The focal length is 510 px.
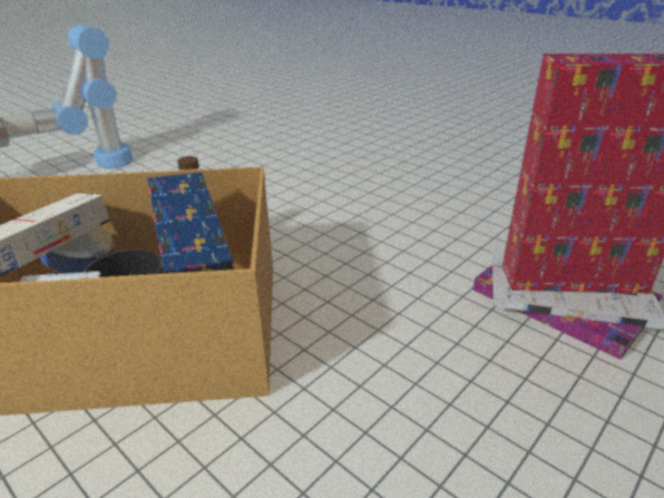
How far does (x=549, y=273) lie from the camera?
661mm

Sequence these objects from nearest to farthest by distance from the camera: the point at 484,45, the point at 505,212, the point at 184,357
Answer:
1. the point at 184,357
2. the point at 505,212
3. the point at 484,45

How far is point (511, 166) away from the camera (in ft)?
3.70

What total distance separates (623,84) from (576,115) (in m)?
0.05

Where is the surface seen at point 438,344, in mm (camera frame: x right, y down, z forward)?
(134, 121, 638)

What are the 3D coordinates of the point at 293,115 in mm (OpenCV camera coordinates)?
(-112, -388, 1475)

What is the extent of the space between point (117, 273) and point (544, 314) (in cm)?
55.4

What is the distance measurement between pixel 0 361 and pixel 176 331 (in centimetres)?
18.1

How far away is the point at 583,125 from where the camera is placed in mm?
558

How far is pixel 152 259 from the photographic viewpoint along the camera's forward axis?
2.081 ft

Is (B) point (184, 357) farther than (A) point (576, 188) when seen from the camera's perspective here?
No

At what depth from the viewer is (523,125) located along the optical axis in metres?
1.37

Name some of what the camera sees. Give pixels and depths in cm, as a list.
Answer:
- box (187, 225): 56.2 cm

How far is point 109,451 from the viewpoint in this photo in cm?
51.2

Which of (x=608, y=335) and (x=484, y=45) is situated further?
(x=484, y=45)

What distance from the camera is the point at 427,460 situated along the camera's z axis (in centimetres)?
49.7

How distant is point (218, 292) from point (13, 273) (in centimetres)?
43.7

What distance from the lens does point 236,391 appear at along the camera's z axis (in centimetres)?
56.3
